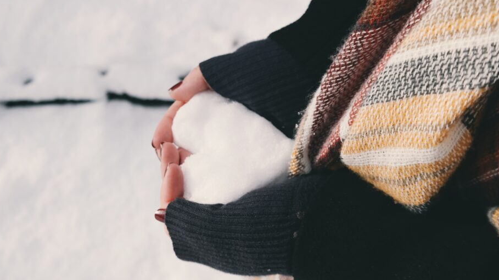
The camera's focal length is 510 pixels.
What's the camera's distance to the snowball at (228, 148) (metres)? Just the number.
0.388
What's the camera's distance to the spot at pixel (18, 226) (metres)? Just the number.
0.553
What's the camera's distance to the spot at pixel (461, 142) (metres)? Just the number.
0.263
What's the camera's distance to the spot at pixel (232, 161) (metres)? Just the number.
0.381
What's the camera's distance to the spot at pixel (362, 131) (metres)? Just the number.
0.291
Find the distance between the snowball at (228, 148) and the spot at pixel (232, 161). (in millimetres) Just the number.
12
